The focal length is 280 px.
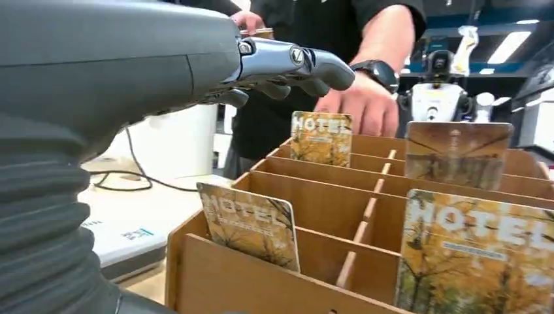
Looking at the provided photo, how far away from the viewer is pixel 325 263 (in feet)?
0.47

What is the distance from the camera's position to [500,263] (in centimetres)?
10.6

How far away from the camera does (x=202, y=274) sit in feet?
0.47

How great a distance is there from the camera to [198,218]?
15.8 cm

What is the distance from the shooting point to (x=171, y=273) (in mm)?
149

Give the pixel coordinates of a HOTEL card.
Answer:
[251, 224]

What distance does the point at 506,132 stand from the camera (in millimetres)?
160

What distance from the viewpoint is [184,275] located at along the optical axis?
0.15 m

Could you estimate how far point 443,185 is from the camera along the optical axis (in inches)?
7.20
